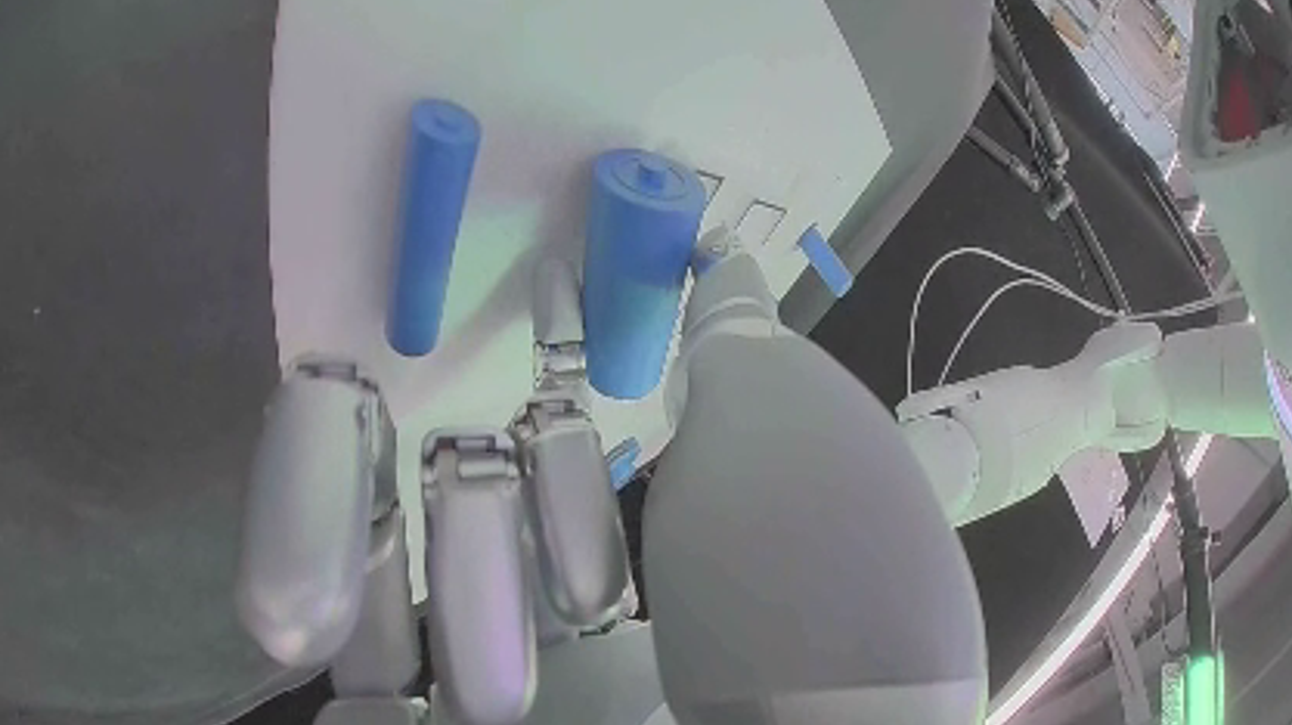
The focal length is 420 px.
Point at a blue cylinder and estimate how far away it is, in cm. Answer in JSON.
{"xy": [441, 134], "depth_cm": 6.5}
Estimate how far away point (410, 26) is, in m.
0.06
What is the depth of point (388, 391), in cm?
11.7
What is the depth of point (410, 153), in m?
0.07
